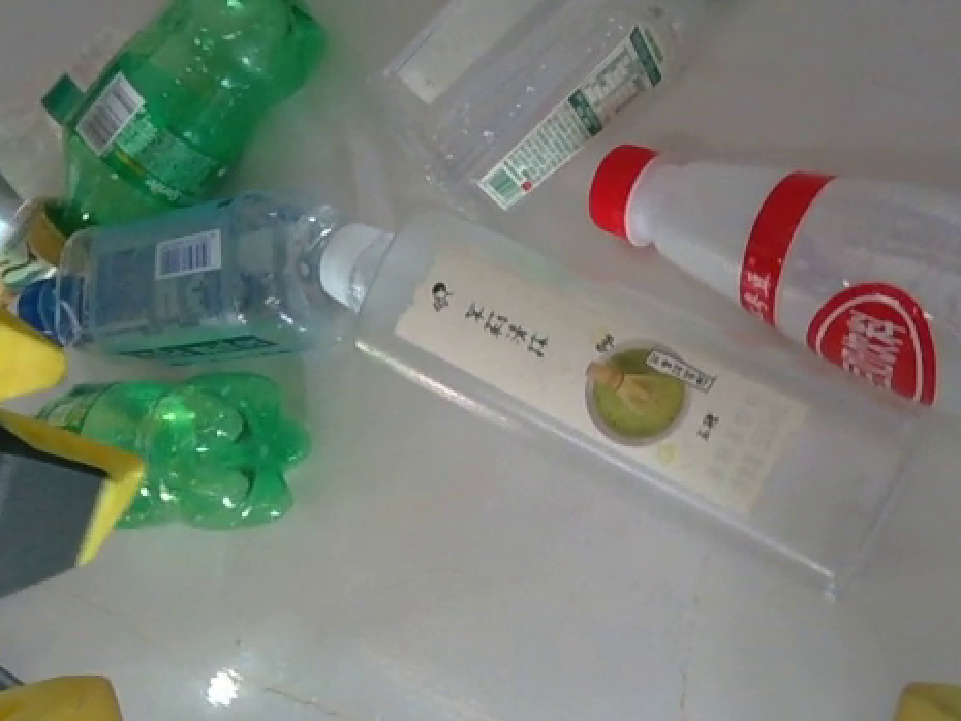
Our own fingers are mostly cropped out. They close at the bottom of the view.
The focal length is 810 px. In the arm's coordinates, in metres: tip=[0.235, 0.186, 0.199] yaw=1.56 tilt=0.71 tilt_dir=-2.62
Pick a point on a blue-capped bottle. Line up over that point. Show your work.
Blue-capped bottle: at (215, 279)
Where the gripper would land: (735, 603)
Gap right in the picture: about -0.173 m
Gap up in the picture: about 0.114 m
Picture right, in the arm's axes = (cos(yaw), sin(yaw)) = (cos(1.56), sin(1.56)) = (0.011, 1.000)
Picture up, in the arm's axes = (-sin(yaw), cos(yaw)) = (-1.000, 0.011)
Move = gap right * picture right + gap up * picture up = -0.173 * (0.011, 1.000) + 0.114 * (-1.000, 0.011) = (-0.116, -0.172) m
New position = tip + move = (0.235, 0.186) + (-0.116, -0.172) = (0.119, 0.014) m
Length of the move = sqrt((-0.116)^2 + (-0.172)^2) = 0.207 m
Lined up before the move (within 0.02 m)? 0.207 >= 0.02, so no
